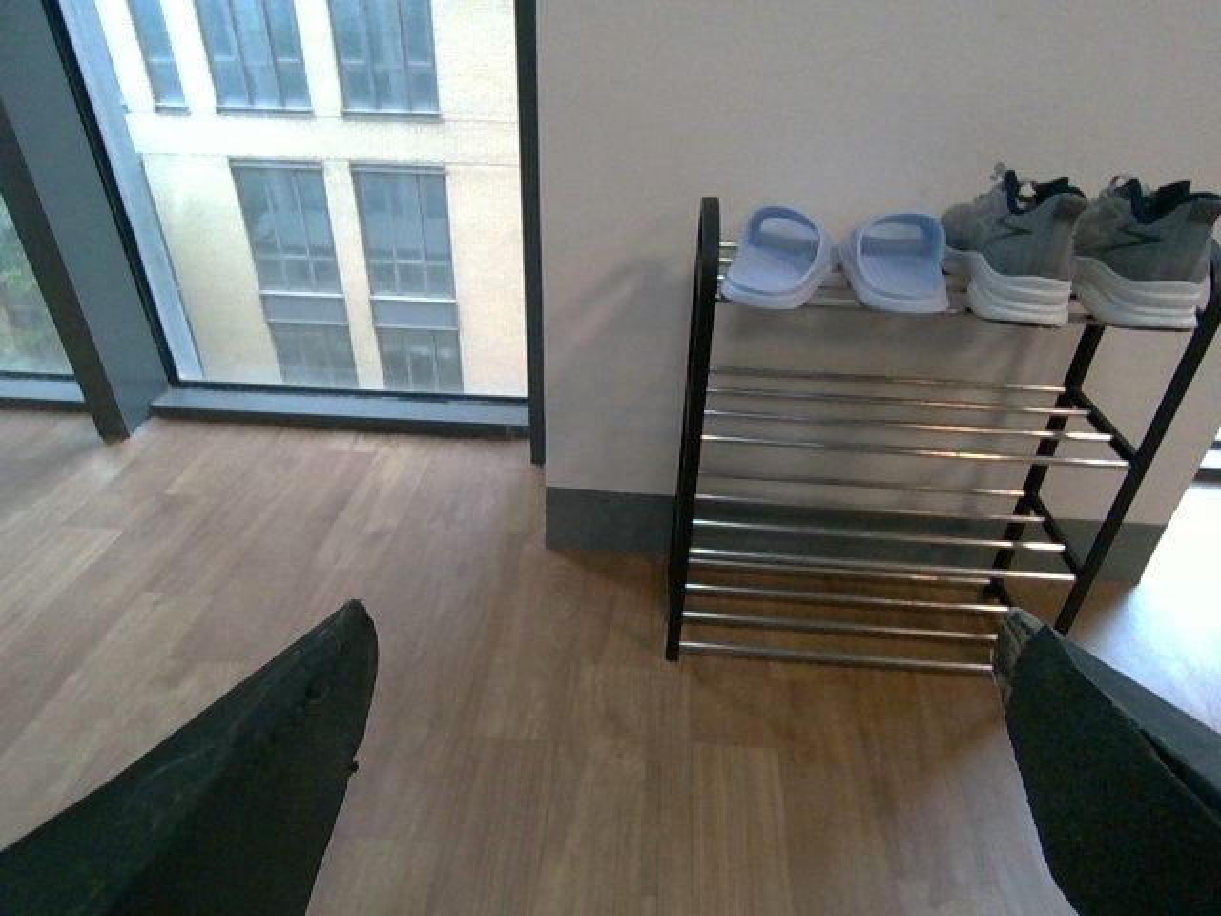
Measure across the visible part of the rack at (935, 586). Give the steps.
Real size ≈ 54.1 cm
Opposite edges: (684, 428), (1148, 469)
Apparent size = √((1148 - 684)² + (469 - 428)²) = 466 px
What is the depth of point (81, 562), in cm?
112.3
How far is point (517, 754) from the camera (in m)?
0.860
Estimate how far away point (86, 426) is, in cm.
147.0
